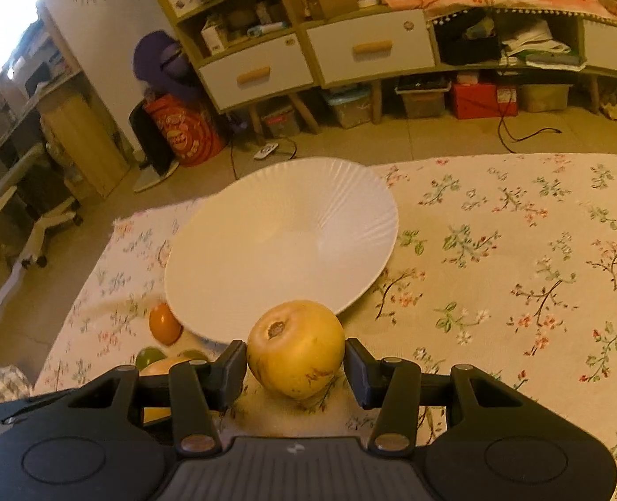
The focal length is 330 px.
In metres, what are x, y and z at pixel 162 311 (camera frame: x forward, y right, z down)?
(0.275, -0.133, 0.055)

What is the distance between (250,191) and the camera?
0.341 meters

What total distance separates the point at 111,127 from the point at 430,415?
202.7cm

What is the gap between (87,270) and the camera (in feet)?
3.632

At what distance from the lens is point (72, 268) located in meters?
1.176

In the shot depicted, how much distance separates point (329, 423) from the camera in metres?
0.189

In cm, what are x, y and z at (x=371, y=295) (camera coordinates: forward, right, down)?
(24.0, 4.7, 3.3)

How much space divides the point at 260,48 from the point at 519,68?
809 millimetres

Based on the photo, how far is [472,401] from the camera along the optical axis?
0.065 metres

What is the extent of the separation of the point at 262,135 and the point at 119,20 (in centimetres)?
91.5

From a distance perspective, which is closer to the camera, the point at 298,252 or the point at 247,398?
the point at 247,398

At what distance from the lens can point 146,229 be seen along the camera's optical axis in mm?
433

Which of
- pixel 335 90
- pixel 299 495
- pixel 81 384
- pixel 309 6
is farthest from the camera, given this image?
pixel 335 90

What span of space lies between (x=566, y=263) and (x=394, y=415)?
0.231m

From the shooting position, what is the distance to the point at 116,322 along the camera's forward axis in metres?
0.319

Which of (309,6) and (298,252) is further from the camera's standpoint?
(309,6)

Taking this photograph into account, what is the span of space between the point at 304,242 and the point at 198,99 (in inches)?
44.22

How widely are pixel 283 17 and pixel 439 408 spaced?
112.6 cm

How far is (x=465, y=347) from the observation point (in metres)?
0.192

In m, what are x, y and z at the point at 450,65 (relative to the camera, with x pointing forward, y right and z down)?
(0.824, 0.438, -0.571)

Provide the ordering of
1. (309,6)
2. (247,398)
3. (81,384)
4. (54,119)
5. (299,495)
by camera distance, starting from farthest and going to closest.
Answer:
(54,119) → (309,6) → (81,384) → (247,398) → (299,495)

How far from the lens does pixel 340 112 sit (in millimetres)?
1064

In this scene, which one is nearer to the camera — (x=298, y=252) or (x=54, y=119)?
(x=298, y=252)
